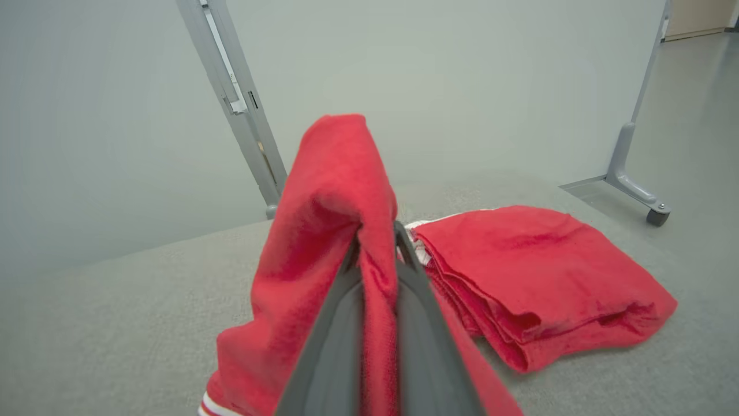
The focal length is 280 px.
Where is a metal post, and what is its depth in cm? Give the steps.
Location: (242, 116)
Endpoints: (223, 109), (259, 95)
Size in the image = √((259 - 223)² + (109 - 95)²) = 39 px
Physical size ≈ 8.1 cm
Distance from the camera = focal length × physical size / size in the image = 280 × 8.1 / 39 = 58.2 cm
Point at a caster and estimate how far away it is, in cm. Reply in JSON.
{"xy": [656, 216], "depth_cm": 78.7}
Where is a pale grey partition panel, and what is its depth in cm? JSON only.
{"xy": [462, 86], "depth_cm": 66.3}
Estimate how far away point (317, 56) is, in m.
0.579
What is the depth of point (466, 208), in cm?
33.2
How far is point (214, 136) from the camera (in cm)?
61.9
